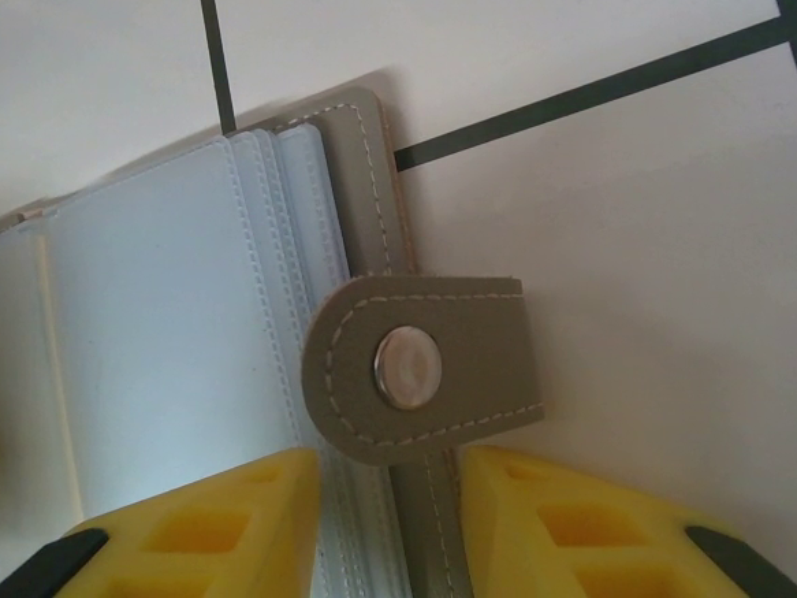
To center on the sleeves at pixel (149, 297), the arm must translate left.
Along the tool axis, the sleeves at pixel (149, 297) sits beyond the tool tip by 3 centimeters.
